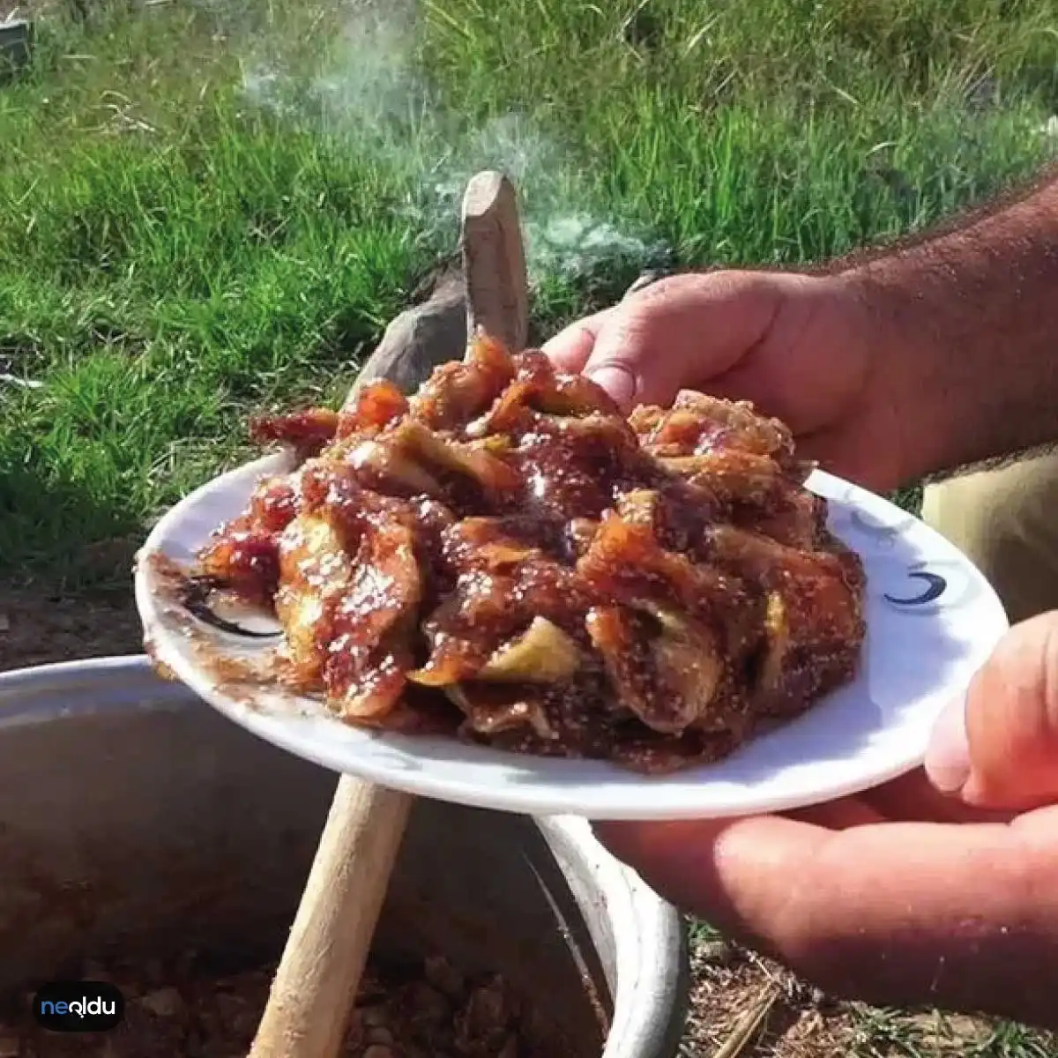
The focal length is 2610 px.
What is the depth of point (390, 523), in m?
0.601
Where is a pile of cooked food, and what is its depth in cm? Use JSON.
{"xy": [547, 568], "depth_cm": 59.3}
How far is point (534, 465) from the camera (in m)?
0.621
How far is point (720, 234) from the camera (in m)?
1.364
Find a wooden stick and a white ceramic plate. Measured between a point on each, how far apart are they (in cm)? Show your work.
Wooden stick: at (495, 261), depth ≈ 119.2 cm
White ceramic plate: at (757, 778), depth ≈ 57.2 cm
Offset across the image ≈ 18.8 cm
Depth offset = 119.2 − 57.2 = 62.0 cm
Distance = √(offset across the image² + depth offset²) = √(18.8² + 62.0²) = 64.8 cm
